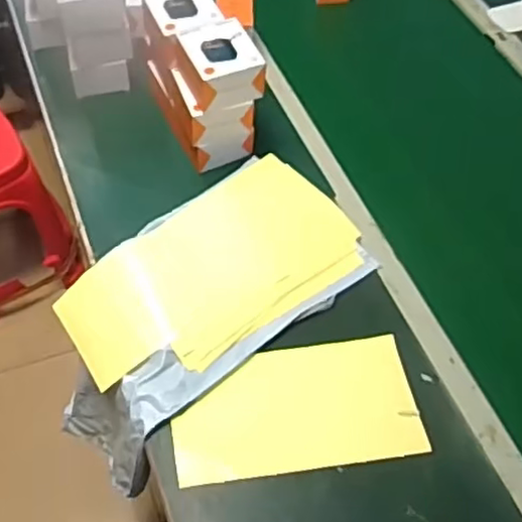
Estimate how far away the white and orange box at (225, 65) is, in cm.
95.5
